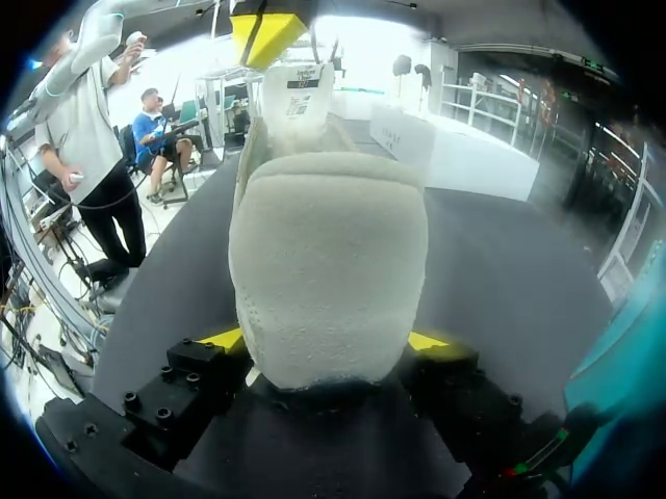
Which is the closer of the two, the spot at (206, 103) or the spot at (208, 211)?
the spot at (208, 211)

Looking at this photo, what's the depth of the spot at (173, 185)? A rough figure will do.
around 215cm

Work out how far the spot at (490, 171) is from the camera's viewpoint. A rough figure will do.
around 29cm

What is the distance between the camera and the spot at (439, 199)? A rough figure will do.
around 28cm

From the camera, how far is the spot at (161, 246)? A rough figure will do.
around 20cm

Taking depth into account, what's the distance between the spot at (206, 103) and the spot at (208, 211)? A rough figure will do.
around 197cm

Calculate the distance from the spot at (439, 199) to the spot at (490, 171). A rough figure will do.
around 14cm

